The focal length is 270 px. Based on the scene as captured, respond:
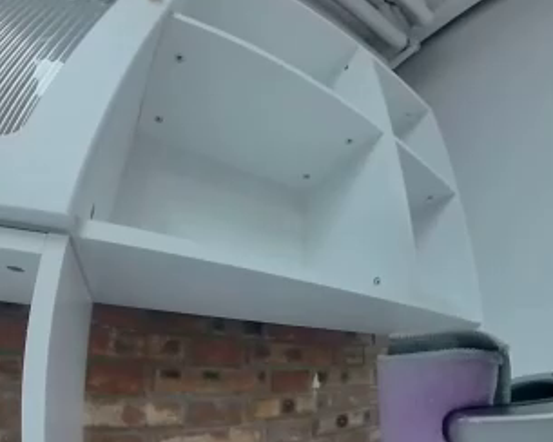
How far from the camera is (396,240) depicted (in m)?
0.420

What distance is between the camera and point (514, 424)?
94mm

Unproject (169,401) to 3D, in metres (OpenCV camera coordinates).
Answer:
(-0.195, 0.304, 0.390)

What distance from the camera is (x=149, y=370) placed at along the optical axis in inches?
15.73

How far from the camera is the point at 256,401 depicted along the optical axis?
1.543 ft

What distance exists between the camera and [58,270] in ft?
0.505

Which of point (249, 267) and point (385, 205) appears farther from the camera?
point (385, 205)

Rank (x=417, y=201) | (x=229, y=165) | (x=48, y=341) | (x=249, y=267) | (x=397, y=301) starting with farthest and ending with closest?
(x=417, y=201) > (x=229, y=165) > (x=397, y=301) > (x=249, y=267) > (x=48, y=341)

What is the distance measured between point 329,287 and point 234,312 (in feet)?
0.627

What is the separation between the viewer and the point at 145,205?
462mm

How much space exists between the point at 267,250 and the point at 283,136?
22.0 centimetres

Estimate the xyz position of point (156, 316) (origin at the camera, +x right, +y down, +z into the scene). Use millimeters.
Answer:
(-219, 161, 450)

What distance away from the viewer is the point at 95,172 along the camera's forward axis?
0.214 m

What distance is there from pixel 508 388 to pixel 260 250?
46.4cm

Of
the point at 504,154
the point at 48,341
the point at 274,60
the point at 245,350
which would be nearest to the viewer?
the point at 48,341

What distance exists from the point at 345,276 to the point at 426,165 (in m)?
0.312

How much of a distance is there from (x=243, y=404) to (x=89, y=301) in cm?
35.1

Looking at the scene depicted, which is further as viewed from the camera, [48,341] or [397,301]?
[397,301]

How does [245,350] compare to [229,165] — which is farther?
[229,165]

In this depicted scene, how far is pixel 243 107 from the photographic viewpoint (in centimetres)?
47.4

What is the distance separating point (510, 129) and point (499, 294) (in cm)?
61.7

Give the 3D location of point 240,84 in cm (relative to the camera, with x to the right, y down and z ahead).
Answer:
(-5.5, -21.6, 43.5)

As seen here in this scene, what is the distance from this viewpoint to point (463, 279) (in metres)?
0.549
